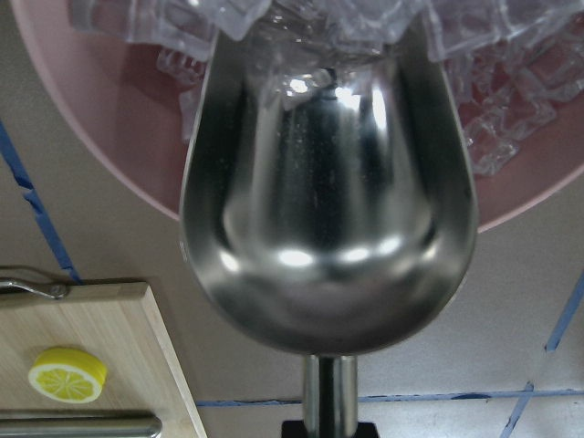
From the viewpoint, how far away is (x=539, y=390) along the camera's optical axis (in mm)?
421

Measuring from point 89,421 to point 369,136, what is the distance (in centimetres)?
40.5

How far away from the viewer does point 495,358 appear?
38.8 centimetres

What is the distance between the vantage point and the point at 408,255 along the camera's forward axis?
145mm

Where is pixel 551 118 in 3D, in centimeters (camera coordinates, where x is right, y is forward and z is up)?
(10.1, 16.5, 3.9)

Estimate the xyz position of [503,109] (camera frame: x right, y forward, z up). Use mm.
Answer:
(86, 173, 44)

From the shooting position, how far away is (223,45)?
15.1 centimetres

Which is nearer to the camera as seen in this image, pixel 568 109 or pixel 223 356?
pixel 568 109

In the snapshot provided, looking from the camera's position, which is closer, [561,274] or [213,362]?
[561,274]

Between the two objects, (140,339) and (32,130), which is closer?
(32,130)

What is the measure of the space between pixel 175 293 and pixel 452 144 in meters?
0.254

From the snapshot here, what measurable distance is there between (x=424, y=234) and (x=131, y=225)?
215 mm

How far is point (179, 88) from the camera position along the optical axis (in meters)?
0.178

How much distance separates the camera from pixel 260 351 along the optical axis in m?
0.379

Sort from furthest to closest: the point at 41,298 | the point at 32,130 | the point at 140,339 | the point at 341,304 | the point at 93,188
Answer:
the point at 140,339, the point at 41,298, the point at 93,188, the point at 32,130, the point at 341,304

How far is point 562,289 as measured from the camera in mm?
333

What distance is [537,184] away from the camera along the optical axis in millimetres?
169

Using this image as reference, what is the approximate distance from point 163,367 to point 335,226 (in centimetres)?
28.5

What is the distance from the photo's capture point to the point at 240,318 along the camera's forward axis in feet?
0.452

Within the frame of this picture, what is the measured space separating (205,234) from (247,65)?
0.065m

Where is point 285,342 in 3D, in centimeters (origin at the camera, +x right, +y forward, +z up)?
(-0.3, 13.3, -4.0)

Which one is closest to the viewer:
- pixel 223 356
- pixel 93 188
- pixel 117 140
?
pixel 117 140

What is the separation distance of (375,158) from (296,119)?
33 mm
